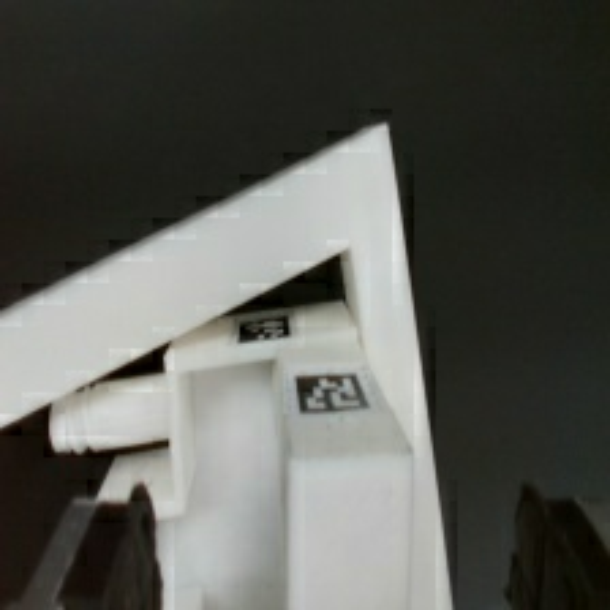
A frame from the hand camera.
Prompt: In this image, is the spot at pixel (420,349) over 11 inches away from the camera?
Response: No

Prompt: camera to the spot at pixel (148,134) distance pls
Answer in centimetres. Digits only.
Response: 17.2

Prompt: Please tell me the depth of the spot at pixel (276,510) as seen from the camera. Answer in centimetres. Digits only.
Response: 19.3

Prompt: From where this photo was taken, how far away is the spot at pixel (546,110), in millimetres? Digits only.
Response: 188

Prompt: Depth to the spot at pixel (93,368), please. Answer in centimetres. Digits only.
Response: 15.0

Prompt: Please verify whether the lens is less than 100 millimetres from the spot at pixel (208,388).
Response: No

